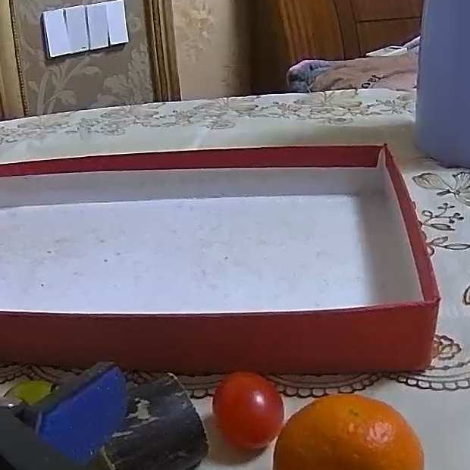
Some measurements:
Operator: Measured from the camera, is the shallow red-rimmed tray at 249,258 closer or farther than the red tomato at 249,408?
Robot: farther
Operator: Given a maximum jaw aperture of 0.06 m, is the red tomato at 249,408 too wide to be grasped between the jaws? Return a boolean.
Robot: False
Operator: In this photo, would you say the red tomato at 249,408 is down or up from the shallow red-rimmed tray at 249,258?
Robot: down
